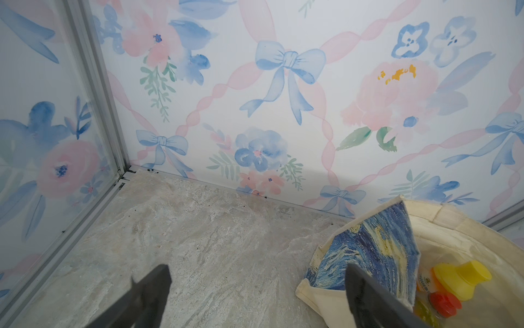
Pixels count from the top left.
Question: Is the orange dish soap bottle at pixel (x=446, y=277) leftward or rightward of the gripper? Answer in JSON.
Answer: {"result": "right"}

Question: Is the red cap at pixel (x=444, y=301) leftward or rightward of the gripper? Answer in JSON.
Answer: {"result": "right"}

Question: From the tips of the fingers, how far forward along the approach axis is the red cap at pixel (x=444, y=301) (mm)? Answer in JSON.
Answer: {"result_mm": 100}

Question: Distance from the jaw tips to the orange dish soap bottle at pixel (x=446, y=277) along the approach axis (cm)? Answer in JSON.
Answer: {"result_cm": 13.5}

